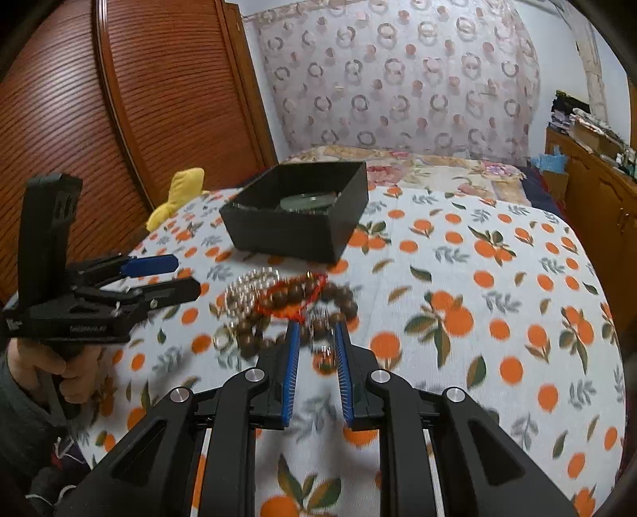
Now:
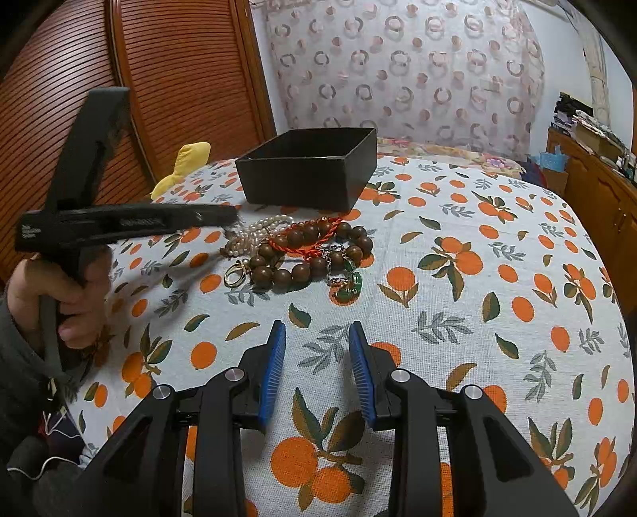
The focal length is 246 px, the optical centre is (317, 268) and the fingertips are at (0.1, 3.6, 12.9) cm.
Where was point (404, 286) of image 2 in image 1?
[387, 354]
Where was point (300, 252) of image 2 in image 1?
[284, 315]
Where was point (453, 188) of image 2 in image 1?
[449, 225]
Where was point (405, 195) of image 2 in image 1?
[397, 238]
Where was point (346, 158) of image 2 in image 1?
[329, 212]
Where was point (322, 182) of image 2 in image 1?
[307, 236]
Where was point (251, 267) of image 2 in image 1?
[238, 332]
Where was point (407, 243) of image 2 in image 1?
[395, 301]
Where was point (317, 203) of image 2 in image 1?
[304, 255]
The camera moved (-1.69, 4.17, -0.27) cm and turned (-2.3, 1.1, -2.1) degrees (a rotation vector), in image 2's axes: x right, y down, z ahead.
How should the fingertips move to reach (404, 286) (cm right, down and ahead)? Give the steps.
Match in image 1: (387, 354)
Lens distortion: too large to triangulate
Depth ≈ 16.1 cm
Right of the camera ≈ 6.0 cm
Down from the camera ≈ 1.2 cm
Offset = (right, down, depth) - fingertips = (6.0, 1.2, 16.1) - (0.1, 3.6, 12.9) = (5.9, -2.4, 3.2) cm
Is that point where the fingertips would close? no
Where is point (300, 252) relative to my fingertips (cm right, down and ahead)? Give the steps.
Match in image 1: (284, 315)
Lens distortion: small
Corrected for the turn = (284, 315) rotated by (2.3, -1.1, 2.1) degrees = (278, 304)
Disparity in y = 304 - 252 = 52 px
Pixels from centre = 304 - 268 = 36 px
Depth = (focal length × move down - pixels from centre × move ahead) / disparity = (246 × 4.17 - 36 × (-0.27)) / 52 = (1025.82 - (-9.72)) / 52 = 1035.54 / 52 = 19.9 cm
Right of the camera = (x - centre x) × depth / focal length = (300 - 317) × 19.9 / 246 = -1.4 cm
Down from the camera = (y - centre y) × depth / focal length = (252 - 268) × 19.9 / 246 = -1.3 cm
Offset = (right, down, depth) - fingertips = (-1.4, -1.3, 19.9) - (0.1, 3.6, 12.9) = (-1.5, -4.9, 7.0) cm
Is that point where the fingertips would close? no
